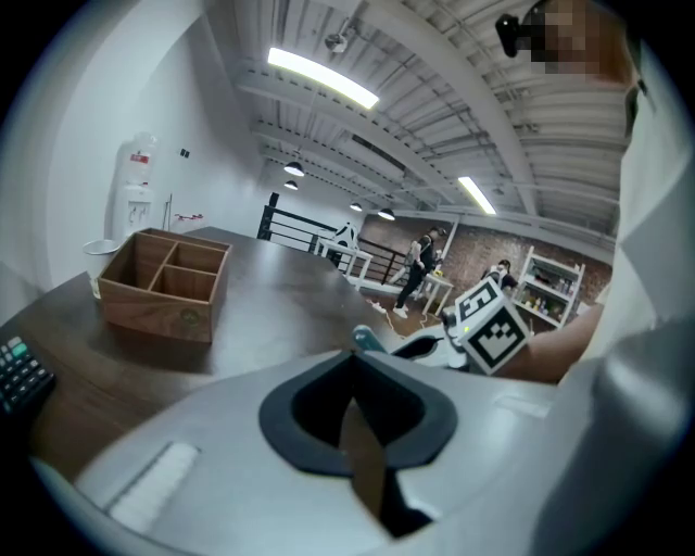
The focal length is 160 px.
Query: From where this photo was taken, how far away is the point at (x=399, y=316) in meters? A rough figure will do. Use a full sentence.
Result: The point at (x=399, y=316) has a depth from the camera of 2.6 meters.
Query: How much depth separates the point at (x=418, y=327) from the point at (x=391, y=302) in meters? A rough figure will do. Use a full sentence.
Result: The depth gap between the point at (x=418, y=327) and the farther point at (x=391, y=302) is 0.7 meters.
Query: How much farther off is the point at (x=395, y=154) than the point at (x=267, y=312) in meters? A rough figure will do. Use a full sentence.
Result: Relative to the point at (x=267, y=312), the point at (x=395, y=154) is further back by 2.2 meters.
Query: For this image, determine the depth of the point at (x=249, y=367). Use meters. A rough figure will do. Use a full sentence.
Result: The point at (x=249, y=367) has a depth from the camera of 0.2 meters.
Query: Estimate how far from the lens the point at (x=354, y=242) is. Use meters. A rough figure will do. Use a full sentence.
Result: The z-distance from the camera to the point at (x=354, y=242) is 2.4 meters.
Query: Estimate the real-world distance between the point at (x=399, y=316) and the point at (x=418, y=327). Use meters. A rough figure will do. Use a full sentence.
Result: Measured point to point, the point at (x=399, y=316) and the point at (x=418, y=327) are 0.4 meters apart.
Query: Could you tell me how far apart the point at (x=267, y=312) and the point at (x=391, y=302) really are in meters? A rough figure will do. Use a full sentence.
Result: The straight-line distance between the point at (x=267, y=312) and the point at (x=391, y=302) is 3.0 meters.
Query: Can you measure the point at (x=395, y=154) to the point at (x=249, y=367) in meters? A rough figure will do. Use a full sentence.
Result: The segment joining the point at (x=395, y=154) and the point at (x=249, y=367) has a length of 3.4 meters.
